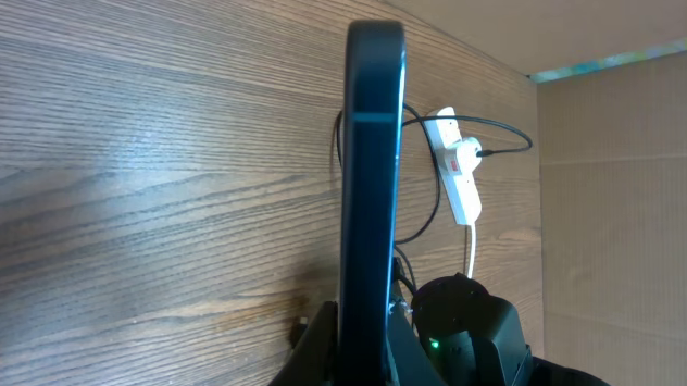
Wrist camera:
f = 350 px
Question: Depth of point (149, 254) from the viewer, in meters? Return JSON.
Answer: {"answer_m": 0.300}

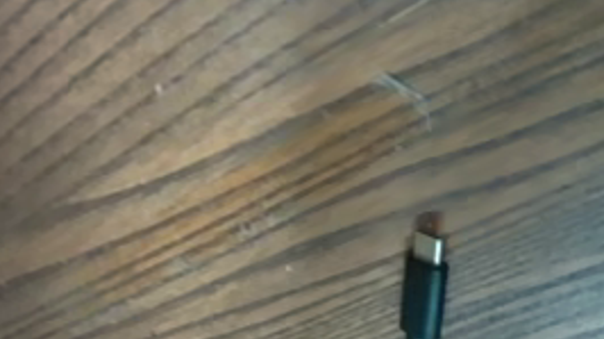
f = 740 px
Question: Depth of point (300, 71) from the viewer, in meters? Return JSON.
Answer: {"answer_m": 0.183}

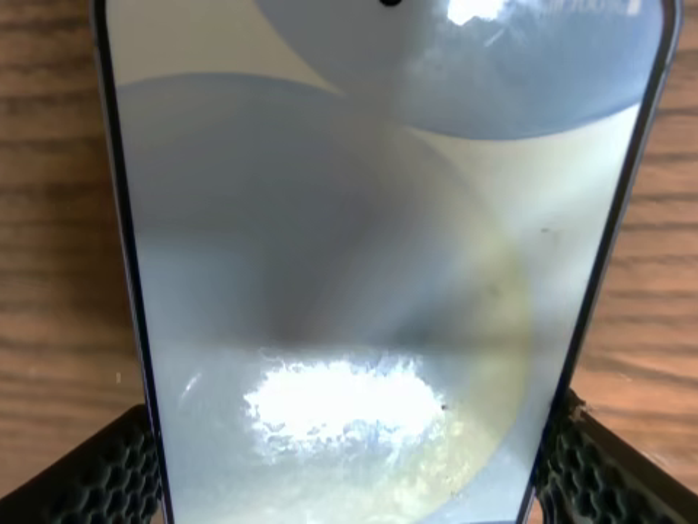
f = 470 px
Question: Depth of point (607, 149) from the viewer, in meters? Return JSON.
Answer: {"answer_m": 0.065}

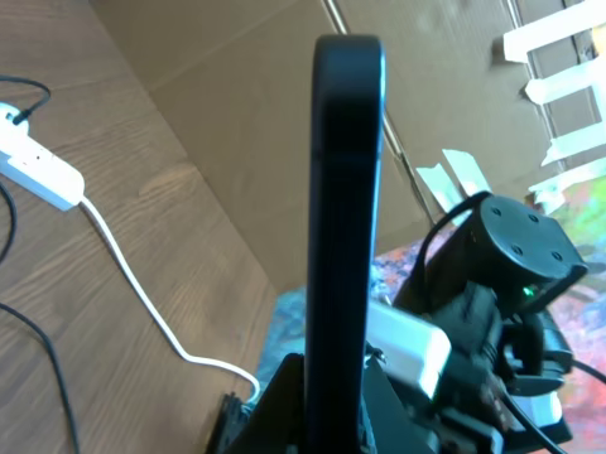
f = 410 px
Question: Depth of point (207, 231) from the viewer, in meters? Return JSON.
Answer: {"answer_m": 0.919}

